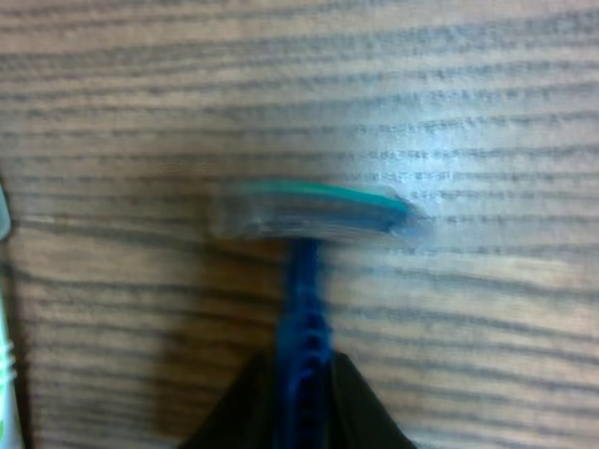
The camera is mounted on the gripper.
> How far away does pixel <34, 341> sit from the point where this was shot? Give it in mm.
Around 97 mm.
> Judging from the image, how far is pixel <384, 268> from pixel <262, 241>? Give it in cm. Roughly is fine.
Around 3 cm.
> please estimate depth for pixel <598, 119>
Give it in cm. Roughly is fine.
Around 10 cm.
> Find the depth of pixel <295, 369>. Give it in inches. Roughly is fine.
Around 3 in.
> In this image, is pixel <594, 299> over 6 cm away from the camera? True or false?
True.
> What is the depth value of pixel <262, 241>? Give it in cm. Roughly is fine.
Around 10 cm.
